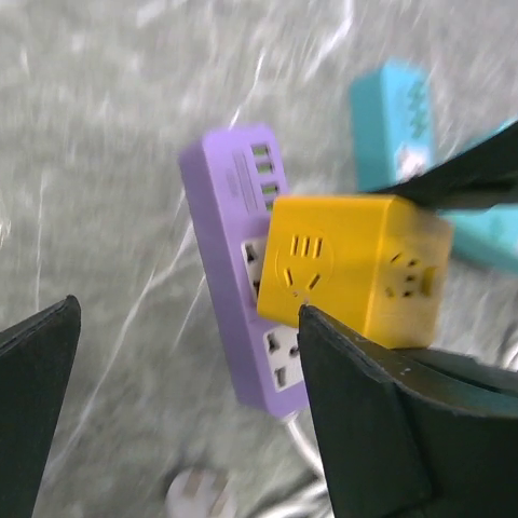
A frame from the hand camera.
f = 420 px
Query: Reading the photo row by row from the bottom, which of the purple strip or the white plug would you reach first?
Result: the white plug
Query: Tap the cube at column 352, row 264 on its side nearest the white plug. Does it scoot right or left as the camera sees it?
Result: right
